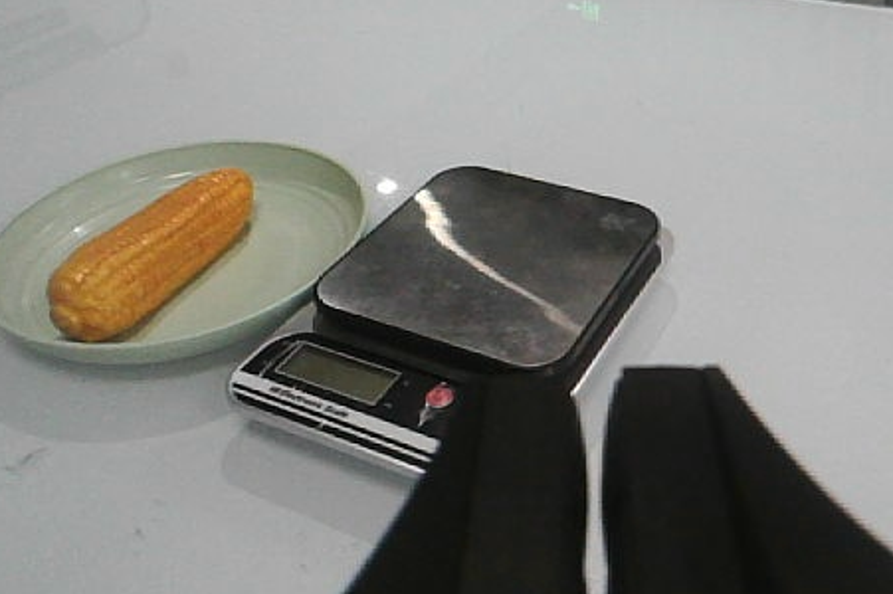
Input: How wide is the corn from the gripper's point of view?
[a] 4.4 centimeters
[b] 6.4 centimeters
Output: [a] 4.4 centimeters
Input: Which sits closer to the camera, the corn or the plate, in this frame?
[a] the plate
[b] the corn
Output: [b] the corn
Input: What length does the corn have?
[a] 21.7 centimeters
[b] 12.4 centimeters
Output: [b] 12.4 centimeters
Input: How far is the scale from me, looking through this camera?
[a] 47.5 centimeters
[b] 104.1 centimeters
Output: [a] 47.5 centimeters
